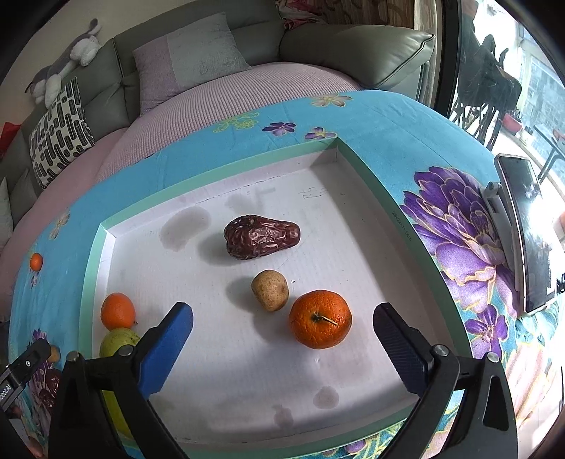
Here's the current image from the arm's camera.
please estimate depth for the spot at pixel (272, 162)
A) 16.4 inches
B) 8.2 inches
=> B
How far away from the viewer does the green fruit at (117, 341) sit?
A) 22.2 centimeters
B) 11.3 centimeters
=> B
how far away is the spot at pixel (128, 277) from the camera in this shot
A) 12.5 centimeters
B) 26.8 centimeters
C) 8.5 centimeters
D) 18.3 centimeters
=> D
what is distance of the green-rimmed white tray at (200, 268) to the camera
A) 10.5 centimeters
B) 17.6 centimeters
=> B
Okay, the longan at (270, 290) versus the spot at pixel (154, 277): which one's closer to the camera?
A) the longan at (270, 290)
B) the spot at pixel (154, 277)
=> A
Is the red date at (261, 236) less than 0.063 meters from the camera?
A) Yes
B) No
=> B
